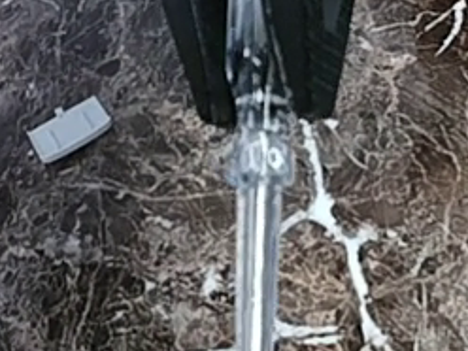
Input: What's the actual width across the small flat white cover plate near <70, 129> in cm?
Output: 5.0
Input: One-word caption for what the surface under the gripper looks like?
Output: Marble
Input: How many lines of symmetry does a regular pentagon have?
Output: Five lines
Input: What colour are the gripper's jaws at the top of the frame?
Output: The jaws are black.
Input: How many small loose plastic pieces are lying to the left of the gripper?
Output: There's one loose piece there.
